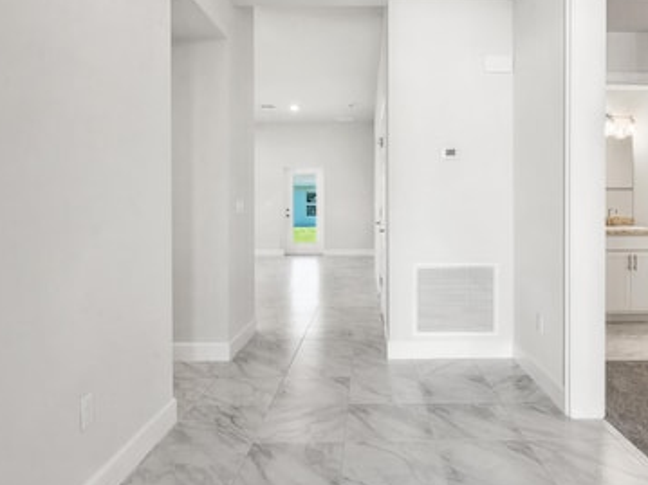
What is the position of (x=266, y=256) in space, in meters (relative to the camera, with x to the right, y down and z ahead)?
(-1.17, 0.27, 11.83)

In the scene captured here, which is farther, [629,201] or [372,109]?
[372,109]

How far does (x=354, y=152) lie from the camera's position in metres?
11.7

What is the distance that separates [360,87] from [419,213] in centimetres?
438

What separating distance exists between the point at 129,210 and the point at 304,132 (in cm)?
967

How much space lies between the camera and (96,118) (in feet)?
6.83

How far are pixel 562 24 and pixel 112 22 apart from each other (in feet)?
7.05

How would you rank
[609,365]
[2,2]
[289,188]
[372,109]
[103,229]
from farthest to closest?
[289,188] → [372,109] → [609,365] → [103,229] → [2,2]

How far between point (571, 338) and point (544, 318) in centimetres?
42

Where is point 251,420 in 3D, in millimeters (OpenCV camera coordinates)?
(-354, 902, 2957)

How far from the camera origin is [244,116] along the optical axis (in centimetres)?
439

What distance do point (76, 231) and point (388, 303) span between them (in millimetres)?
2522

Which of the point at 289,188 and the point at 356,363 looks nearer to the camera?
the point at 356,363

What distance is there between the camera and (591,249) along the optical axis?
9.02 feet

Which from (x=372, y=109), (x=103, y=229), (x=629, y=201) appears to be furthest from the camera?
(x=372, y=109)

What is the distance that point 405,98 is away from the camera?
3.84 meters

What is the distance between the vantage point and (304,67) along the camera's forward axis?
21.9 ft

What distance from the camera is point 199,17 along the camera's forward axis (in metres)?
3.40

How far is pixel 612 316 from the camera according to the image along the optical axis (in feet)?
16.1

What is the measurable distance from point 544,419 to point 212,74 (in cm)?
306

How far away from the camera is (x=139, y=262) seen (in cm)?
251

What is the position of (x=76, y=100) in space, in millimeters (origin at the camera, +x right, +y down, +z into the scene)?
(-831, -489, 1940)

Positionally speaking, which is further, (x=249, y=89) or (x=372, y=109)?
(x=372, y=109)
